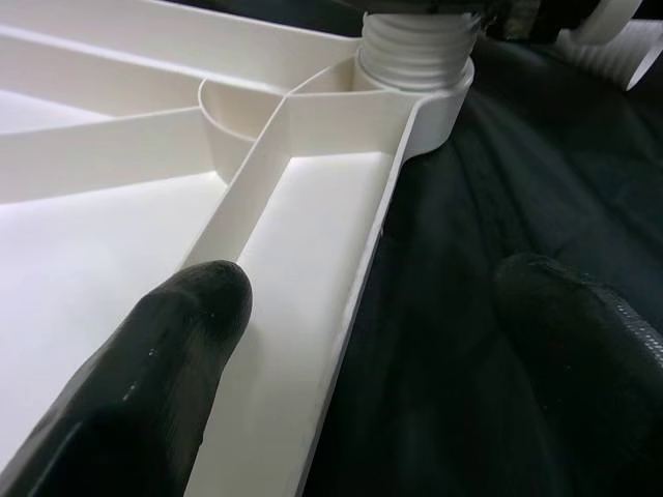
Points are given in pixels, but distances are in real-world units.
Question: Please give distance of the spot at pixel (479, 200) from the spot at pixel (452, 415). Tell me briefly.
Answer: My estimate is 11.4 centimetres.

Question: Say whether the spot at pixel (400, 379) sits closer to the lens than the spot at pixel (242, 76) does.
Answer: Yes.

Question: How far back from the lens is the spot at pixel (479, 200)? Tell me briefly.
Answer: The spot at pixel (479, 200) sits about 21.3 centimetres away.

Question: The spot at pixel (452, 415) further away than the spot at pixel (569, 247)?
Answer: No.

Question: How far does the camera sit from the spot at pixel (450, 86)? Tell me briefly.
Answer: 19.7 centimetres from the camera.

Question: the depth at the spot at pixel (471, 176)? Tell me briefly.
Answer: Looks like 22.5 centimetres.

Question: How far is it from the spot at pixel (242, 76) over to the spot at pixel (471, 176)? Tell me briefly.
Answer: Around 13.5 centimetres.

